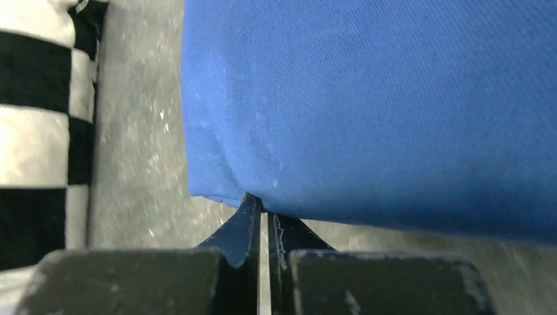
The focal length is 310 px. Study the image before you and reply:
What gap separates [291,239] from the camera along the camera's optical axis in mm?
85

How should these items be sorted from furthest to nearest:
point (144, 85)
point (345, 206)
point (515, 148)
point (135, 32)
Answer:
1. point (135, 32)
2. point (144, 85)
3. point (345, 206)
4. point (515, 148)

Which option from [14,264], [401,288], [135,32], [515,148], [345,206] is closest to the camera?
[401,288]

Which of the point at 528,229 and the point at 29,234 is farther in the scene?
the point at 29,234

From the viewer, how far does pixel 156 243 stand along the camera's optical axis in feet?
1.134

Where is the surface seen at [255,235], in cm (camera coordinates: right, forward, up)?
(-0.7, 8.9, -2.2)

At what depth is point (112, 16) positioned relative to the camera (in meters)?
0.631

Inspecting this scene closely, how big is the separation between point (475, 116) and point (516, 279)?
6.0cm

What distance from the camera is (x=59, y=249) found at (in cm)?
59.9

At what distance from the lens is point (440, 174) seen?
0.092m

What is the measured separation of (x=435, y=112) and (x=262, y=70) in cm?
6.5

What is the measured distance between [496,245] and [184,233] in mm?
250

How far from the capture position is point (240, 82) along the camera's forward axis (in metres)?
0.133

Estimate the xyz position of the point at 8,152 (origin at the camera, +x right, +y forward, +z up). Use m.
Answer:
(-0.484, 0.539, 0.010)

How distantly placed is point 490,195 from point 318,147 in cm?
5.2

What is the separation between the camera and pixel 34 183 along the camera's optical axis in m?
0.562

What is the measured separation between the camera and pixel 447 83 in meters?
0.088

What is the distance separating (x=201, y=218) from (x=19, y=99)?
0.525m

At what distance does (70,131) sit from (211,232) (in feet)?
1.744

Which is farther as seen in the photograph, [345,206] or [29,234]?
[29,234]

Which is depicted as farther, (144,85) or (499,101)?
(144,85)

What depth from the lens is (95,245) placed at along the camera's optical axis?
590mm

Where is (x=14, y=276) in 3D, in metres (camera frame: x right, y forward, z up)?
(-0.482, 0.547, -0.217)
